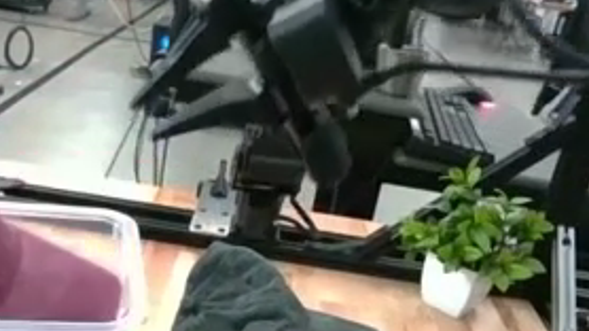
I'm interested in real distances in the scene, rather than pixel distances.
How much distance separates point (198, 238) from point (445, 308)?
308 millimetres

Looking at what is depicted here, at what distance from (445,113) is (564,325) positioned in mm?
580

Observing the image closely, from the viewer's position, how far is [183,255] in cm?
81.4

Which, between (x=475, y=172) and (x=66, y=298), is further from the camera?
(x=475, y=172)

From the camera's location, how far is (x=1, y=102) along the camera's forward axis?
323.4 centimetres

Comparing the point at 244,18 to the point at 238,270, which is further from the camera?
the point at 238,270

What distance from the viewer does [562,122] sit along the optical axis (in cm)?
89.3

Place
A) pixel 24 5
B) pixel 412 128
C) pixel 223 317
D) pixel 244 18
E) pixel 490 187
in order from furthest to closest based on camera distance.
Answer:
1. pixel 24 5
2. pixel 412 128
3. pixel 490 187
4. pixel 223 317
5. pixel 244 18

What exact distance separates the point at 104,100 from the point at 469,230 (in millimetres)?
2965

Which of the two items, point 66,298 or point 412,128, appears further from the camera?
point 412,128

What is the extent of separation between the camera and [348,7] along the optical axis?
400 millimetres

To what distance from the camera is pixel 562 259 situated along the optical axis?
844 millimetres

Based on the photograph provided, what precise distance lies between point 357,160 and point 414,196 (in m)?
0.110

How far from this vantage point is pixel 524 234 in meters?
0.804

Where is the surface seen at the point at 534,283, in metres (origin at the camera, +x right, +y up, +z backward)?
(0.292, -0.146, -0.861)

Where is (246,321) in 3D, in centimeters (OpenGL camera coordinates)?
(-4.7, -15.1, -65.3)

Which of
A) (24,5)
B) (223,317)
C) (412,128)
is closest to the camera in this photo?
(223,317)

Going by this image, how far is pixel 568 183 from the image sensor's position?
904 mm

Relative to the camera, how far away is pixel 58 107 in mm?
3318

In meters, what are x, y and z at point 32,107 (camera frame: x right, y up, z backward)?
(-1.276, 0.284, -3.268)

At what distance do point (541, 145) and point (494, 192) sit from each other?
128mm

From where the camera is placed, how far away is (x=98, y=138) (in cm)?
305.0

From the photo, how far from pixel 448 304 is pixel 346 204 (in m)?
0.408
